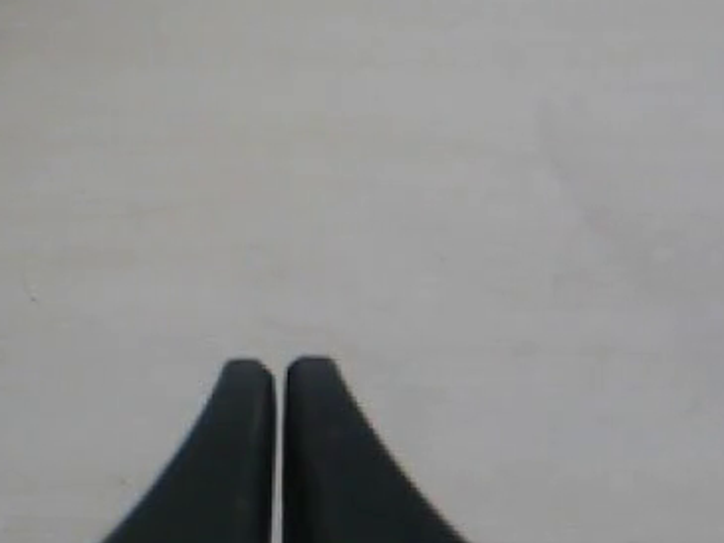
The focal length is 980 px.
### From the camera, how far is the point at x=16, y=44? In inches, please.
21.1 inches

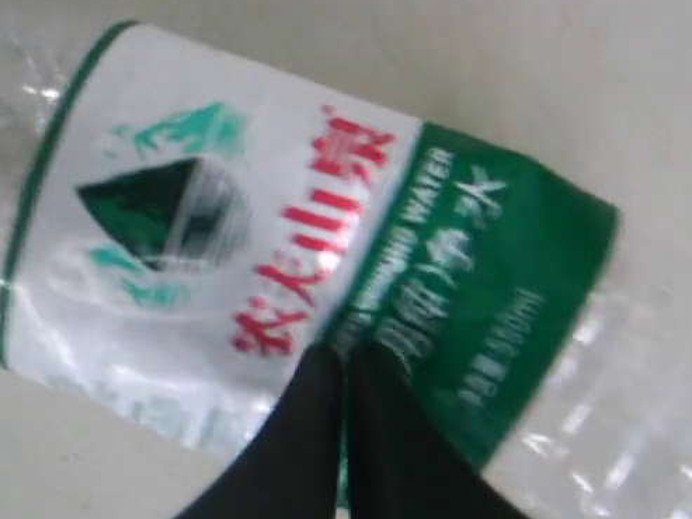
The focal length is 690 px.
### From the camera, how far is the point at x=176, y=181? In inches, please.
4.3 inches

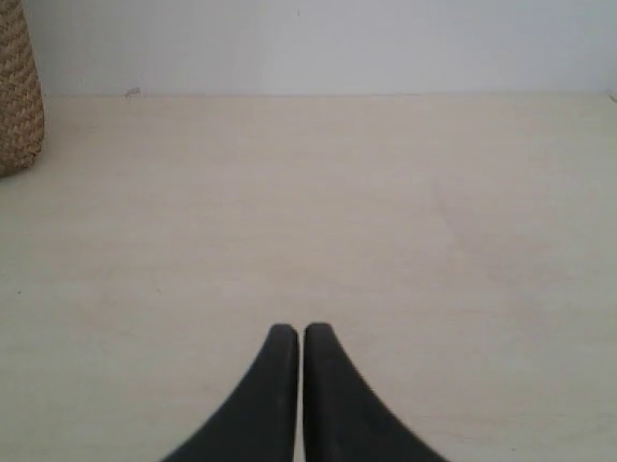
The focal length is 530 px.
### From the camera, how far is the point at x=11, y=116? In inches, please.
19.5 inches

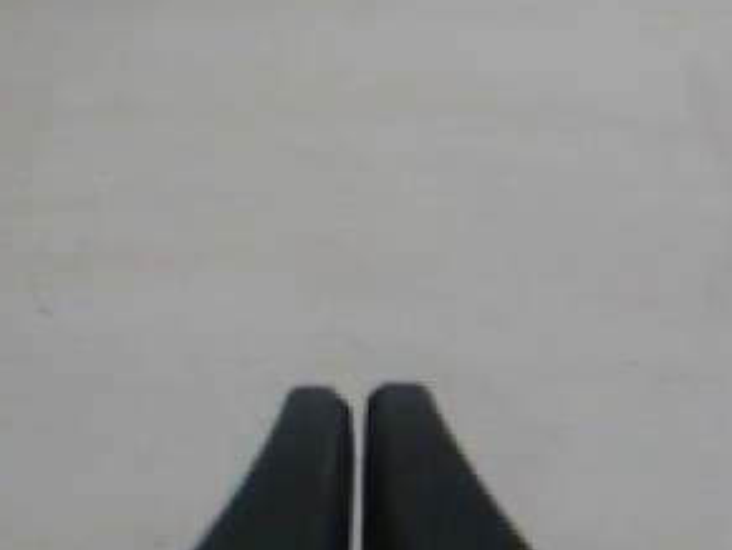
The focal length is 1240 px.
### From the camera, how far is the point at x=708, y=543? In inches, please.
12.6 inches

